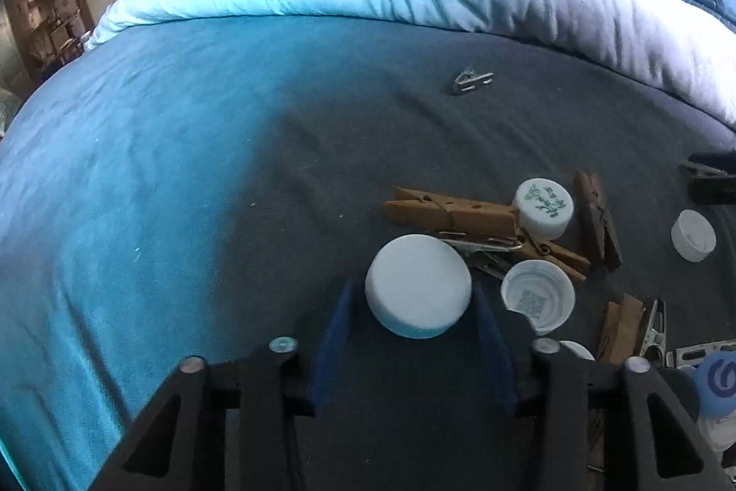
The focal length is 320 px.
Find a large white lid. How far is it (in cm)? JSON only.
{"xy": [418, 287], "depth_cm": 10.8}
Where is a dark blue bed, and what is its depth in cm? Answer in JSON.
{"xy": [151, 167], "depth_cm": 16.3}
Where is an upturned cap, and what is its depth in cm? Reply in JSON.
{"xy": [538, 296], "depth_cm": 11.4}
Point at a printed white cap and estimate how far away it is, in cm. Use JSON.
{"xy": [543, 207], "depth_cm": 13.7}
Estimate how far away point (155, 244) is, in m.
0.13
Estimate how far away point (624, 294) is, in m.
0.12
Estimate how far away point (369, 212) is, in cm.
14.4
